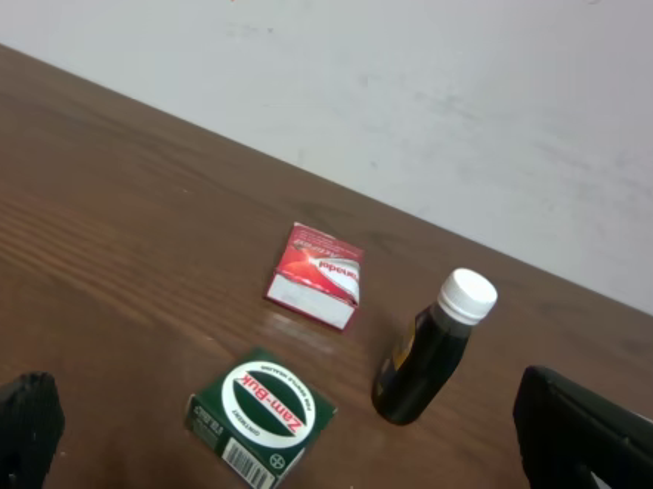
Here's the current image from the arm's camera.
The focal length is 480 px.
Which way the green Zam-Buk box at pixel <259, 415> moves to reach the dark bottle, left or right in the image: right.
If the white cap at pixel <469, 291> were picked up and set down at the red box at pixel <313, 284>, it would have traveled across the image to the left.
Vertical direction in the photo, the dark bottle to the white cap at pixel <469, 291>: up.
